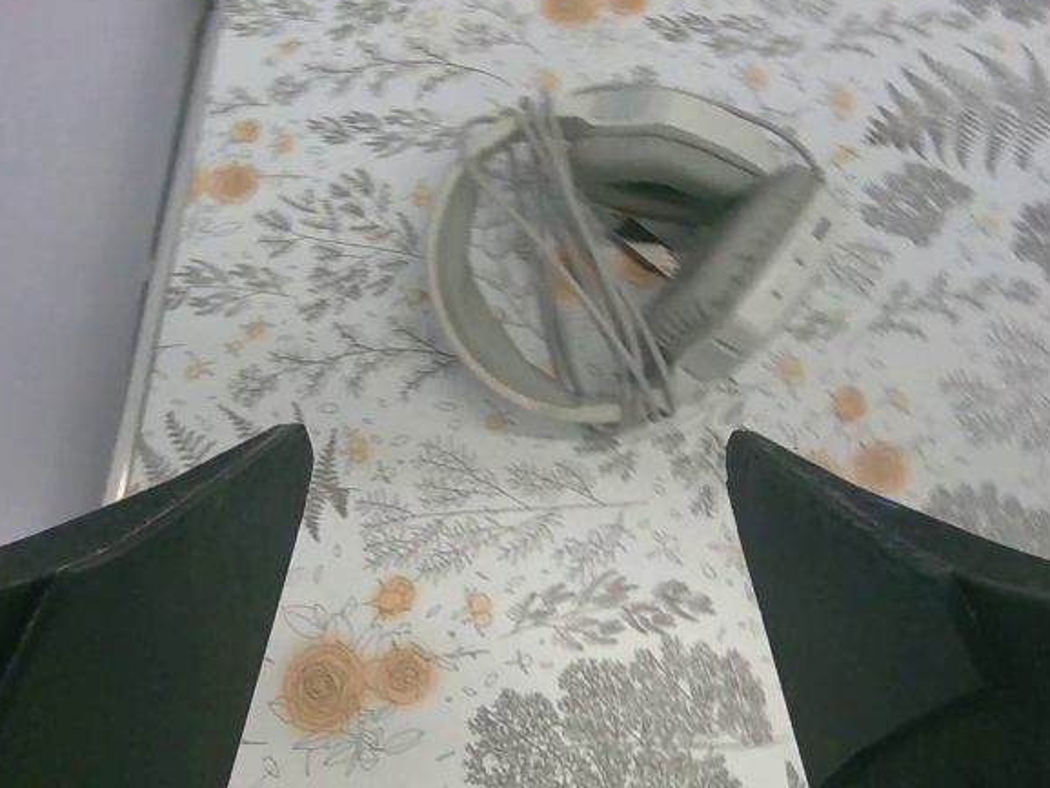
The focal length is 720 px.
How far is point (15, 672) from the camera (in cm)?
6.4
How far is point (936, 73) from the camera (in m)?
0.477
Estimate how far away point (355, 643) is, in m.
0.368
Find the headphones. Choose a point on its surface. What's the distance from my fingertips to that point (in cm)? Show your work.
Where the fingertips would meet: pixel (515, 444), depth ≈ 14.9 cm
Headphones: pixel (652, 151), depth ≈ 35.6 cm
Forward = object depth - fingertip depth = 35.6 - 14.9 = 20.7 cm
Right of the fingertips ≈ 6.6 cm
Down from the fingertips ≈ -12.1 cm
Total distance = √(forward² + right² + down²) = √(20.7² + 6.6² + (-12.1)²) = 24.9 cm
